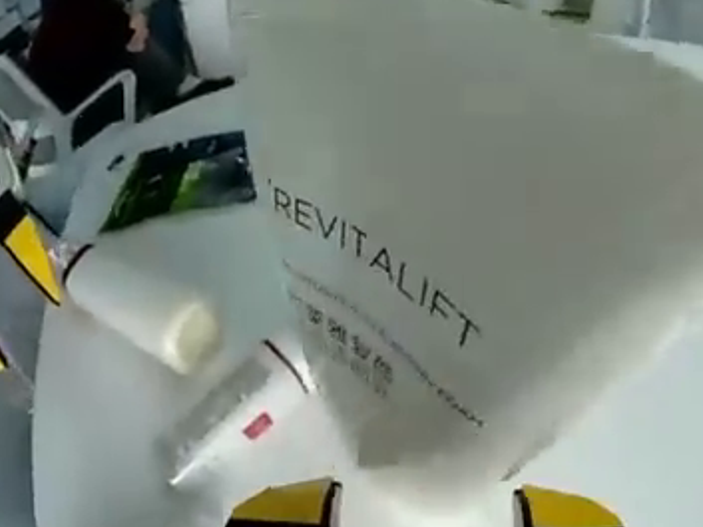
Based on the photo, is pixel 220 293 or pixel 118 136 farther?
pixel 118 136

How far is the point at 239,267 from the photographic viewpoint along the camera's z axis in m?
0.271

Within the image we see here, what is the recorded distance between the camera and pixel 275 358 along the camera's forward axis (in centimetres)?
19.0

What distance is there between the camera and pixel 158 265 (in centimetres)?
28.4

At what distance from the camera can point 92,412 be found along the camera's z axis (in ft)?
0.694

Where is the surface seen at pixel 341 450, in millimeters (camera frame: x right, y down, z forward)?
(-7, 87, 184)

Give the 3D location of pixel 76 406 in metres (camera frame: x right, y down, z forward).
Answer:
(-0.179, 0.084, 0.215)

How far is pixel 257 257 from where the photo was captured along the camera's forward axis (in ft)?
0.902

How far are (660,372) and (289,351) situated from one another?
199 millimetres

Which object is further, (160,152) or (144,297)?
(160,152)

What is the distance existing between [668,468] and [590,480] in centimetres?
4.6

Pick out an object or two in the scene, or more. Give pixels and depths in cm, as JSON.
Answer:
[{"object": "packet", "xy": [182, 179], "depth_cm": 34.6}]

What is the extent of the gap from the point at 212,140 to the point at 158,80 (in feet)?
4.471

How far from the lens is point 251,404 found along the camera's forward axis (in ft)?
0.584

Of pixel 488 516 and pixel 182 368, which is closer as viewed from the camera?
pixel 488 516

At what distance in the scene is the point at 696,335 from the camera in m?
0.191

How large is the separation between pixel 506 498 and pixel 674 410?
4.20 inches

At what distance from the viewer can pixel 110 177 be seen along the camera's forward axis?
38.3 cm
